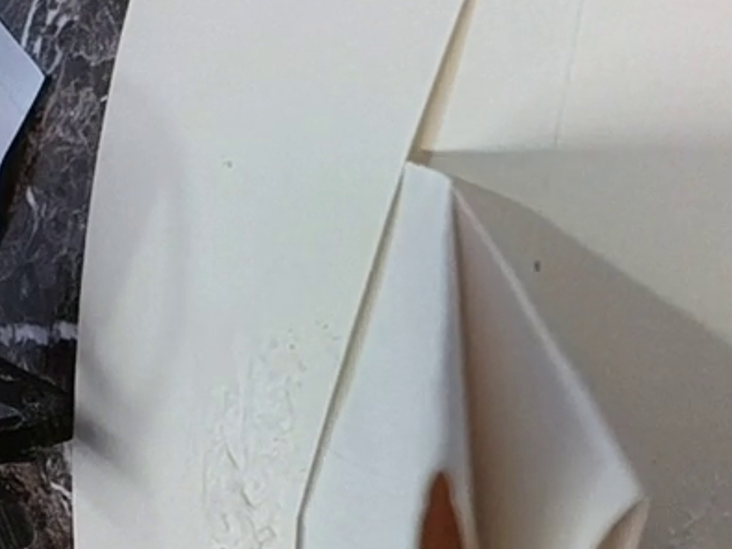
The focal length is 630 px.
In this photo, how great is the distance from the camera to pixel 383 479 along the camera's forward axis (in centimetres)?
9.8

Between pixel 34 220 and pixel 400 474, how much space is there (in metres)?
0.14

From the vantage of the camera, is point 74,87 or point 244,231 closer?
point 244,231

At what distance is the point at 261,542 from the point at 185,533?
25mm

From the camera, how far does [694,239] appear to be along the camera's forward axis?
7.2 centimetres

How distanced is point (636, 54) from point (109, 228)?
0.395 ft

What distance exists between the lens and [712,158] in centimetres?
7.1

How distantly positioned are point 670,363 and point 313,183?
0.210 ft

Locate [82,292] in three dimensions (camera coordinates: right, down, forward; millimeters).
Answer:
(-73, 4, 152)

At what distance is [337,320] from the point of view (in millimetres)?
104

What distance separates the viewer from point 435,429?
0.297ft

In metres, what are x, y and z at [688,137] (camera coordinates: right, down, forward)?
(0.041, -0.018, 0.072)

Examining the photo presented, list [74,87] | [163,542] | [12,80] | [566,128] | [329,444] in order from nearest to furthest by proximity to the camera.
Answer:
[566,128] < [329,444] < [163,542] < [74,87] < [12,80]

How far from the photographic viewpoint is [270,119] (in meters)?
0.11

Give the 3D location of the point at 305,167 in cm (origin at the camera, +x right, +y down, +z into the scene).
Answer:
(-1.0, -1.8, 10.8)

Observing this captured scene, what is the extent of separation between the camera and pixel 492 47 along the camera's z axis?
8.8cm

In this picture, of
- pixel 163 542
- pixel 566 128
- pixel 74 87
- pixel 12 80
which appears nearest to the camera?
pixel 566 128

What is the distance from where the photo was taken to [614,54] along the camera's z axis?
0.08 meters

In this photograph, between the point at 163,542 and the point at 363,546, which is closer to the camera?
the point at 363,546

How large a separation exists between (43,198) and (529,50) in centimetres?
14.2

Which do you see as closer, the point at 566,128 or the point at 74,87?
the point at 566,128

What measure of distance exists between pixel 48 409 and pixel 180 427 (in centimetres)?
5.0

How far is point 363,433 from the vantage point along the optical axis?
10.0 cm
